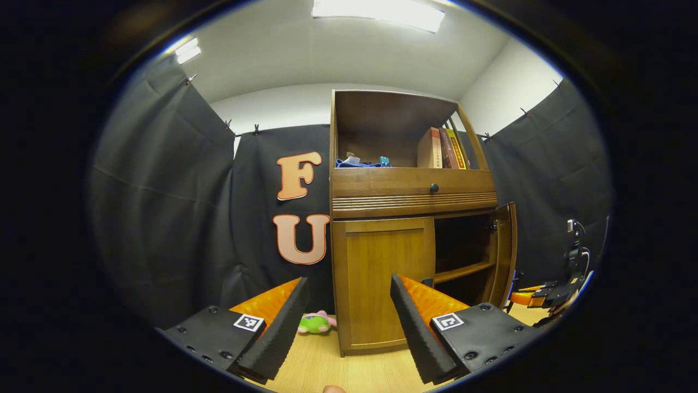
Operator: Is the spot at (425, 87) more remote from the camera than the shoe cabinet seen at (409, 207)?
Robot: yes
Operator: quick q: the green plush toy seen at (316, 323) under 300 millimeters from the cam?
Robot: no
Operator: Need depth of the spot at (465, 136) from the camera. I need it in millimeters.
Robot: The camera is 988 millimeters from the spot at (465, 136).
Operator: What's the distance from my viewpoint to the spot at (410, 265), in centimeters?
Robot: I'd estimate 41.1 centimeters.
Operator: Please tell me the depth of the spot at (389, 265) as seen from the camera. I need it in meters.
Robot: It's roughly 0.411 meters from the lens.
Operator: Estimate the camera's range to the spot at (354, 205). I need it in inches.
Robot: 17.2 inches from the camera.
